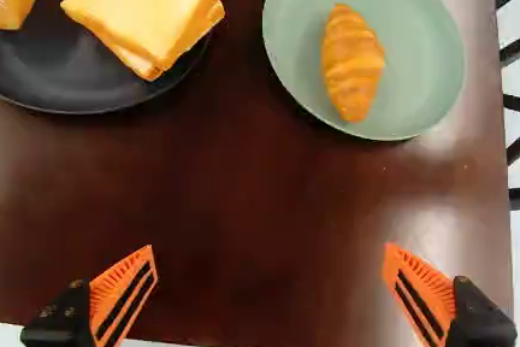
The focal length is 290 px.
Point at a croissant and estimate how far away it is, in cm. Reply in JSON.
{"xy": [352, 52], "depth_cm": 29.6}
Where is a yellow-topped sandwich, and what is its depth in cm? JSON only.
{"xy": [149, 3], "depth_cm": 26.3}
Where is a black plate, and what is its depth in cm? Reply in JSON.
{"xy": [47, 66], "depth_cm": 27.5}
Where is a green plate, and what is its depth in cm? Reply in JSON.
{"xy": [421, 78], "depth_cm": 34.6}
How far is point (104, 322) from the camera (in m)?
0.125
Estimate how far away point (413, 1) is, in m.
0.366
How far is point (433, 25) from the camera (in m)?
0.363
